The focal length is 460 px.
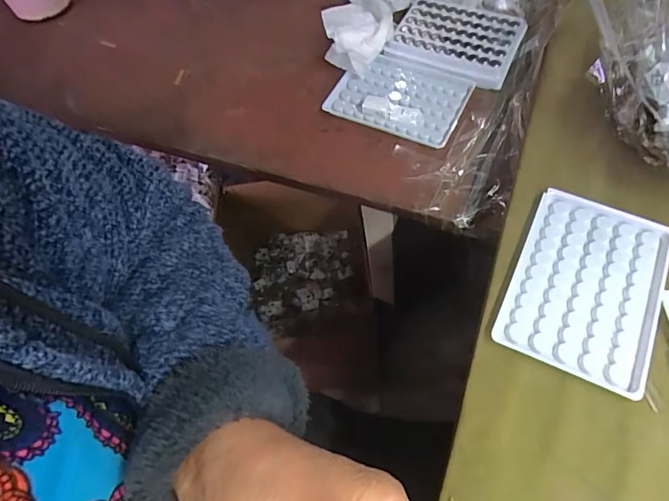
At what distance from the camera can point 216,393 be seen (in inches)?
8.56

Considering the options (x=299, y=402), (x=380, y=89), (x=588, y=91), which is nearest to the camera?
(x=299, y=402)

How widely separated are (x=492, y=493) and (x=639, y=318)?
5.64 inches

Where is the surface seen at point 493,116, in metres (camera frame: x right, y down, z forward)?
(0.152, -0.128, 0.422)

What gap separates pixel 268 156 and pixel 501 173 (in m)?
0.215

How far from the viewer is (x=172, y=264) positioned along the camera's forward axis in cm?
30.9

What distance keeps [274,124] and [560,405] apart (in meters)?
0.357

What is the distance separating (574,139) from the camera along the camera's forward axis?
35.6 centimetres

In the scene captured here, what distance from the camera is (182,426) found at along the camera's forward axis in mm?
211

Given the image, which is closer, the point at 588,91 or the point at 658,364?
the point at 658,364

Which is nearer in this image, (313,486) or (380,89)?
(313,486)

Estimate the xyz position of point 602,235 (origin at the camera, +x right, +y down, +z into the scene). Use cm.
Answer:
(19.1, -1.1, 30.8)

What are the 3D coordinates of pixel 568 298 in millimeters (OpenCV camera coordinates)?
(156, 32, 292)

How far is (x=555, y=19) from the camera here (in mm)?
413

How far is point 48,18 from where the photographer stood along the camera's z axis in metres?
0.601

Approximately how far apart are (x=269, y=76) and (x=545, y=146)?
0.292 m

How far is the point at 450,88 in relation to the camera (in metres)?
0.439

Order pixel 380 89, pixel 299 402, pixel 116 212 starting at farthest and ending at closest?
pixel 380 89 > pixel 116 212 > pixel 299 402

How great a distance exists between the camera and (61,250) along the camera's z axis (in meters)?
0.249

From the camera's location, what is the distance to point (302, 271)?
1.088 metres

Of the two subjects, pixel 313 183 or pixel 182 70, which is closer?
pixel 313 183

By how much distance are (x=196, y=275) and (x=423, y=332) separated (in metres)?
0.590

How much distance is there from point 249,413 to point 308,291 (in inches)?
32.72
